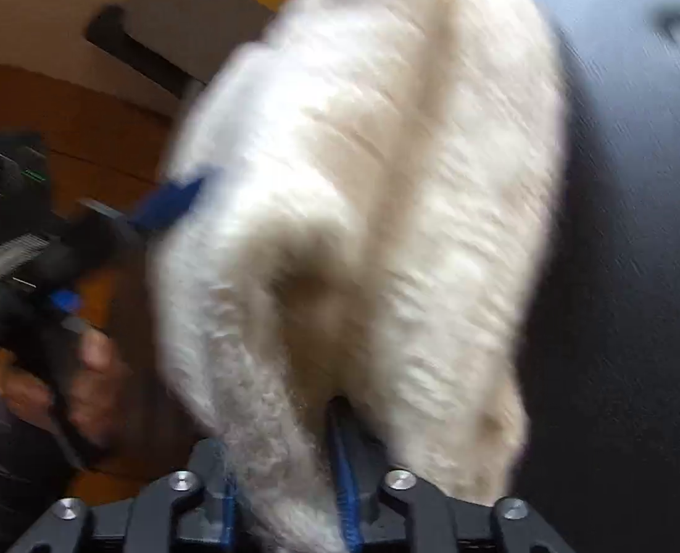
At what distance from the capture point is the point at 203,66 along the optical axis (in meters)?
1.050

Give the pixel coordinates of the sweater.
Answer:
[359,182]

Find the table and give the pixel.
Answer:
(668, 244)

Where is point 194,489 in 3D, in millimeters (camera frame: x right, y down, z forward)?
(-29, 44, 66)

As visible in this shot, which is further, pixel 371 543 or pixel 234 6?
pixel 234 6

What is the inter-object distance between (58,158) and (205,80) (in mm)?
726

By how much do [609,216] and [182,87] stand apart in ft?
4.640

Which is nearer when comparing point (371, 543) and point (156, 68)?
point (371, 543)

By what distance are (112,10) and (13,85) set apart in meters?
0.644

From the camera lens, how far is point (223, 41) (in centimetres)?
95.1

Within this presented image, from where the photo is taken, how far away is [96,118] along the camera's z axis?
1.345m

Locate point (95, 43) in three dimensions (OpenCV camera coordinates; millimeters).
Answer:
(-869, -910, 1006)

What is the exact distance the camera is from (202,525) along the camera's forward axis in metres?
0.060

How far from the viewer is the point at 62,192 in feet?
3.871

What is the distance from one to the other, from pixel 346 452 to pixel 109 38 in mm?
1524

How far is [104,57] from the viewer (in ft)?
3.991

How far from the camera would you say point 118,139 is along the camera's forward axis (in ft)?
4.604

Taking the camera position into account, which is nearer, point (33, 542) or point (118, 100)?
point (33, 542)

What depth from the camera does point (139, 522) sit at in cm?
5.2
